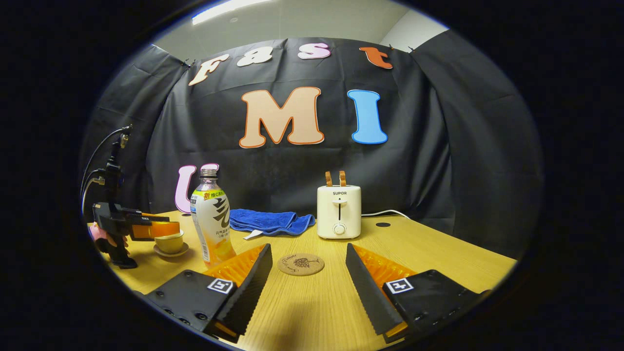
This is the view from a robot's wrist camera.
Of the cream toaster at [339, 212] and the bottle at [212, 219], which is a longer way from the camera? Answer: cream toaster
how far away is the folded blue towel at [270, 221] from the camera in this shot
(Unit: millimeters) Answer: 606
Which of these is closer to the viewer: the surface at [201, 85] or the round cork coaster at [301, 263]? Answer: round cork coaster at [301, 263]
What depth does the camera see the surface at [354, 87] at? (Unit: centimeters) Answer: 69.5
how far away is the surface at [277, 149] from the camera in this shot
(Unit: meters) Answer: 0.729
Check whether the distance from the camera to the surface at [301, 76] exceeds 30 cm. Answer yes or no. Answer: Yes.
